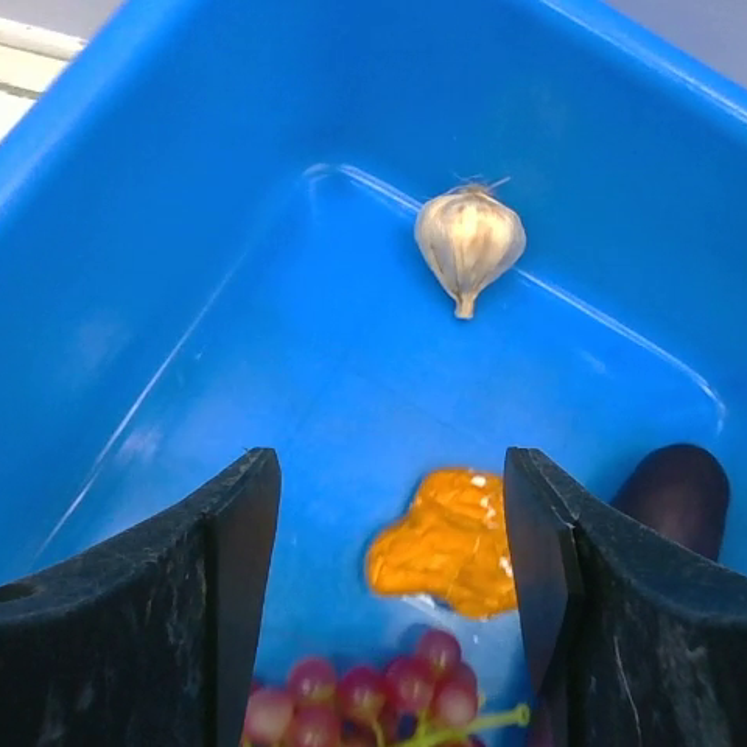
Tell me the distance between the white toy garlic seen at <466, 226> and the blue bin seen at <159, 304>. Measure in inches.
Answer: 5.1 in
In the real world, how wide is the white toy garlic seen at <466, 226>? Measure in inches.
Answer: 1.7 in
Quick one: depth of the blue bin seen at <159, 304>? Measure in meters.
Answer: 0.272 m
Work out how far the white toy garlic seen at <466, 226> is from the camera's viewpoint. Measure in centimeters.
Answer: 28.4 cm
